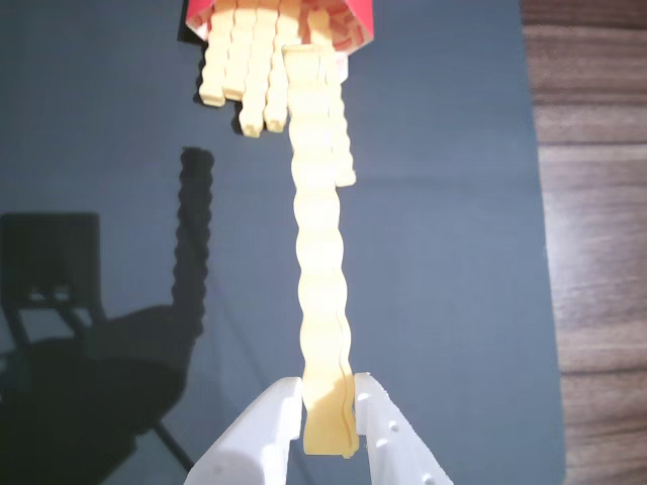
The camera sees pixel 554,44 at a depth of 0.276 m.
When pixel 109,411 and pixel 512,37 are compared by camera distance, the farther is pixel 512,37.
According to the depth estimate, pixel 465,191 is 0.260 m from the camera.
